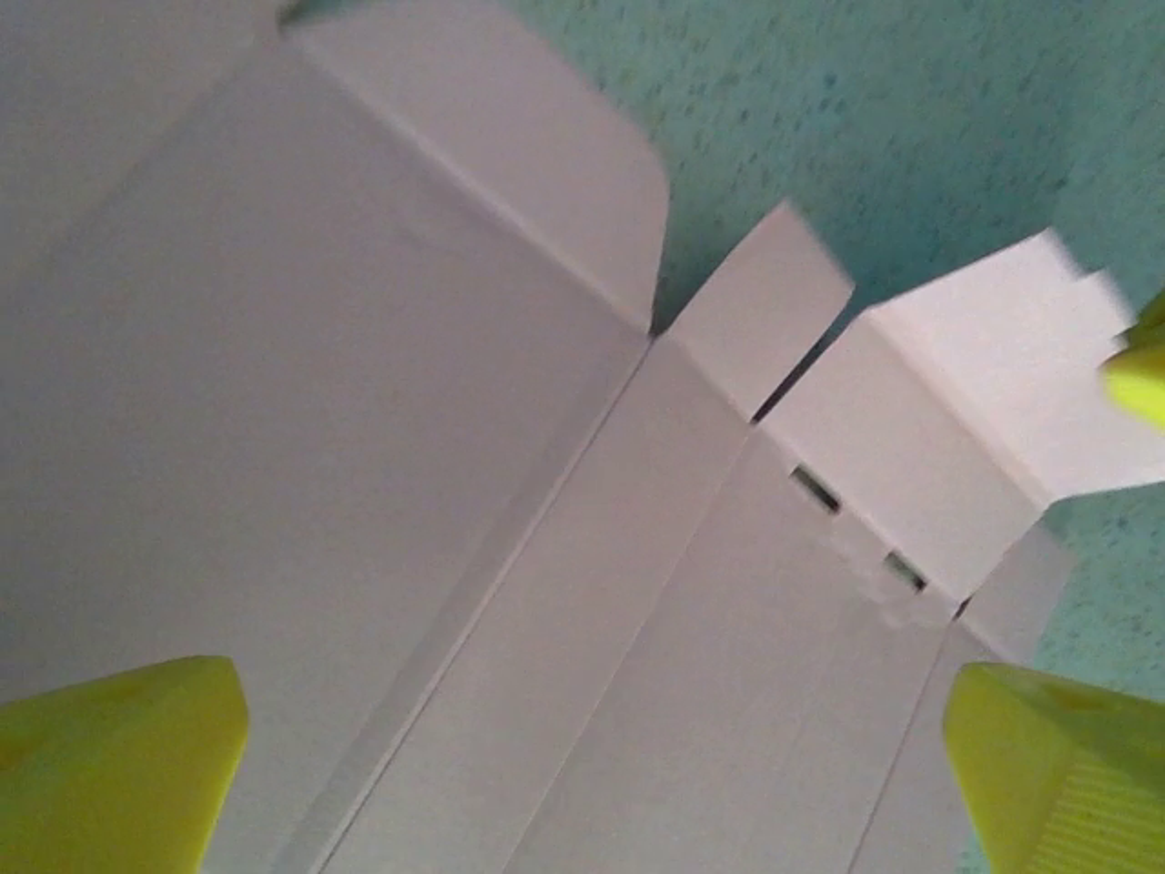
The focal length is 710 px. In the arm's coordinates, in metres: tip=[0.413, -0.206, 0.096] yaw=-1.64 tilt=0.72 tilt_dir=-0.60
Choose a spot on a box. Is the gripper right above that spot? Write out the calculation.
Box: pixel (354, 432)
Where the gripper would land: (454, 621)
Gap right in the image ≈ -0.024 m
Gap up in the image ≈ 0.044 m
Image right, in the arm's axes = (cos(yaw), sin(yaw)) = (cos(-1.64), sin(-1.64)) = (-0.069, -0.998)
Image up, in the arm's axes = (-sin(yaw), cos(yaw)) = (0.998, -0.069)
Move = gap right × image right + gap up × image up = -0.024 × (-0.069, -0.998) + 0.044 × (0.998, -0.069) = (0.046, 0.021) m
Target = tip + move = (0.413, -0.206) + (0.046, 0.021) = (0.459, -0.185) m
Distance to move = √(0.046² + 0.021²) = 0.051 m
Lined up (within 0.02 m)? 0.051 ≥ 0.02, so no
